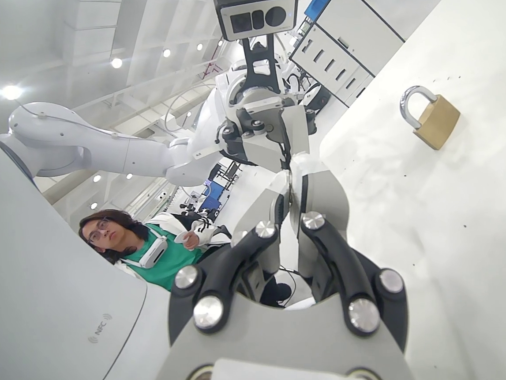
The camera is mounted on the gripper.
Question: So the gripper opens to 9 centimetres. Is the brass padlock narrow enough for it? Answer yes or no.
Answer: Yes

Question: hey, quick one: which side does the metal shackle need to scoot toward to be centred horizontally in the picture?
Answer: Left

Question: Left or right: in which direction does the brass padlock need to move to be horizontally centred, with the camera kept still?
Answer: Left

